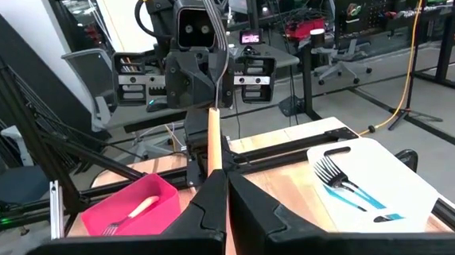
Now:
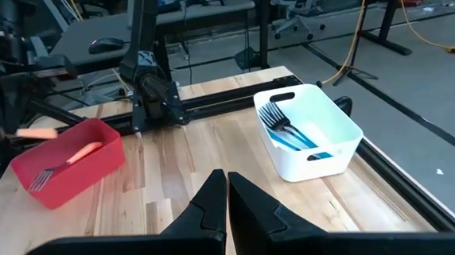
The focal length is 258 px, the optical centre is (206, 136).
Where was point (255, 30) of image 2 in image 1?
[298, 78]
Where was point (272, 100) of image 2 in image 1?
[326, 155]
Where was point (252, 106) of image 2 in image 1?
[305, 160]
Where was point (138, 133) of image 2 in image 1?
[192, 188]
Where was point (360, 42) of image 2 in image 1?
[415, 83]
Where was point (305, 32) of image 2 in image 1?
[350, 77]
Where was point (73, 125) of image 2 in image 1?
[133, 180]
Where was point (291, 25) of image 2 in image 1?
[335, 70]
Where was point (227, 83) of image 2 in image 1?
[277, 137]
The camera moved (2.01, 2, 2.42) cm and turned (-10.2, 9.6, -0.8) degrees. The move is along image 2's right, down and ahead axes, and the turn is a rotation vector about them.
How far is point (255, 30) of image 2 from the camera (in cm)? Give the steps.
In image 1: (298, 78)
Lens distortion: small
Corrected for the turn = (298, 78) rotated by (10.2, -9.6, 0.8) degrees = (256, 32)
Disparity in y = 32 - 30 = 2 px, too small to triangulate
Depth: about 321.7 cm
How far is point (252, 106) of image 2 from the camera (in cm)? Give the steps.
In image 1: (305, 160)
Lens distortion: small
Corrected for the turn = (305, 160) rotated by (10.2, -9.6, 0.8) degrees = (258, 115)
Disparity in y = 115 - 106 = 9 px, too small to triangulate
Depth: about 65.7 cm
